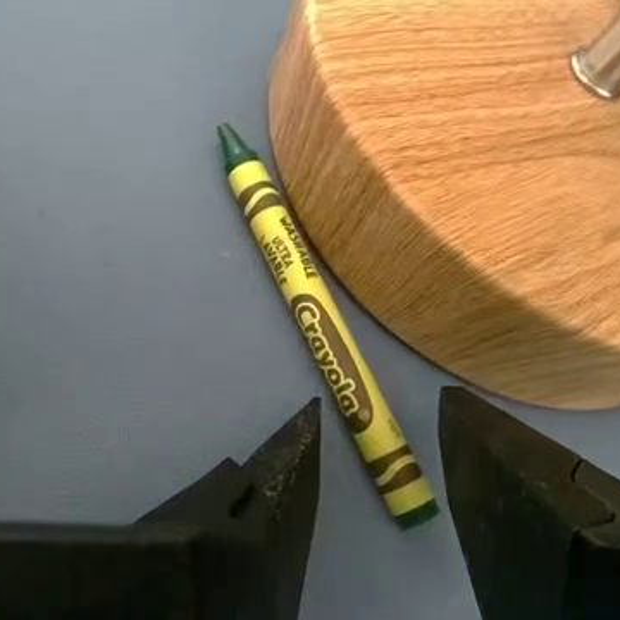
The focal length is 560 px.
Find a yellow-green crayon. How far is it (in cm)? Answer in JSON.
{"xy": [319, 336], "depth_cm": 10.9}
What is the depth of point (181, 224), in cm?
11.5
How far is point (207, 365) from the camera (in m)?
0.105
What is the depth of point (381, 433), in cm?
10.4
